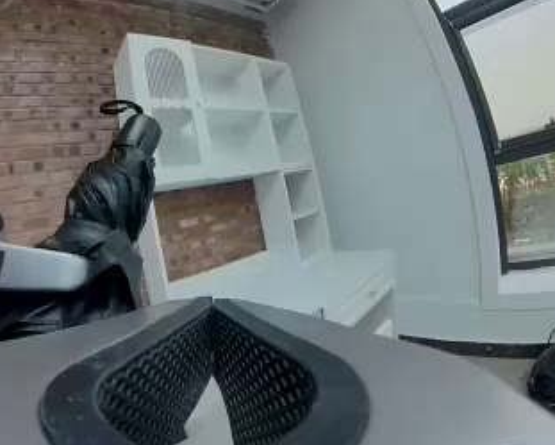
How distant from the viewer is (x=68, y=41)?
2.694ft

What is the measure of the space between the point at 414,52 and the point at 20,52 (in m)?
1.961

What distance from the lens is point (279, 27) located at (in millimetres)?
1693

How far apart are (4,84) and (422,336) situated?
2505mm

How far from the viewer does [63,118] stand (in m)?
0.846

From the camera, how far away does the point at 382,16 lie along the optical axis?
4.176 ft

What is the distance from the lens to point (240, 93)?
135.2 cm

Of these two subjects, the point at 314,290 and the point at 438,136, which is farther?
the point at 438,136

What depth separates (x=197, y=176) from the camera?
3.201 feet

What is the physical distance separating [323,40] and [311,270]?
1.415 m

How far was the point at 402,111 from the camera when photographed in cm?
138.9

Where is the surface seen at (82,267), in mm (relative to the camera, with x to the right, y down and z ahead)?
(-122, 34, 148)

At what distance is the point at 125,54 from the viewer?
80.6cm

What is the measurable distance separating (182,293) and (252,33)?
179.6 centimetres

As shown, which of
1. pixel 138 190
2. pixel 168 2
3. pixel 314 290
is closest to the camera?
pixel 138 190

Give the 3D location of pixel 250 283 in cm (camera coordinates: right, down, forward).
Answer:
(-11.1, 26.4, 118.8)

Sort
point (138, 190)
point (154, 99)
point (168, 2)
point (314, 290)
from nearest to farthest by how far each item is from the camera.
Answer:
1. point (138, 190)
2. point (154, 99)
3. point (314, 290)
4. point (168, 2)

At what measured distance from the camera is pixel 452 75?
117.6cm

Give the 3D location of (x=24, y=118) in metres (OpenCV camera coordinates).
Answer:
(-1.005, -0.376, 0.728)

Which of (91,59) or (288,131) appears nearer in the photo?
(91,59)

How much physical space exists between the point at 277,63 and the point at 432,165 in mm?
1015

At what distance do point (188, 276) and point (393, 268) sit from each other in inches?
38.82

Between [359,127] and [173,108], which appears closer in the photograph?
[173,108]
